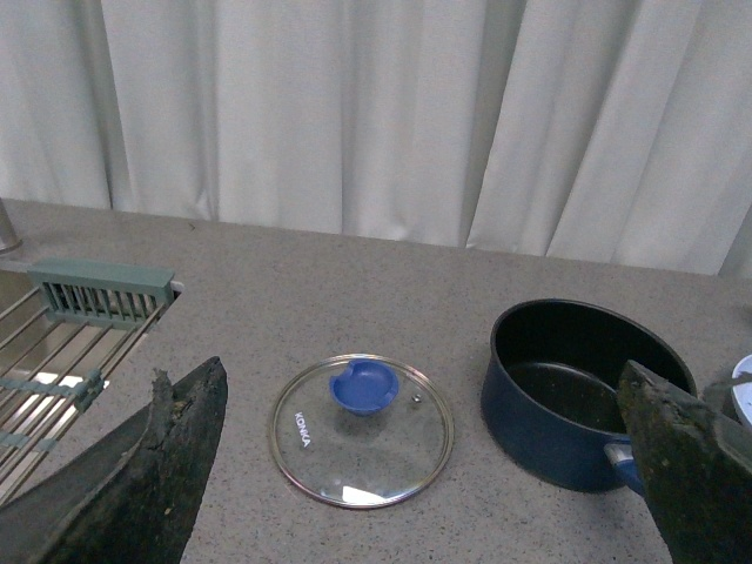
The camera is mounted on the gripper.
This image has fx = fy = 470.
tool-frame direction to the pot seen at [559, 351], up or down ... down
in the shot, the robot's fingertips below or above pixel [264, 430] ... above
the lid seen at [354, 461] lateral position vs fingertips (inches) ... left: 1.1
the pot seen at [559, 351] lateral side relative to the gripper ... right
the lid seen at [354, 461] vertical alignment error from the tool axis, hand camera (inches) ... down: 10.4
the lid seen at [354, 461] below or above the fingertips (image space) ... below
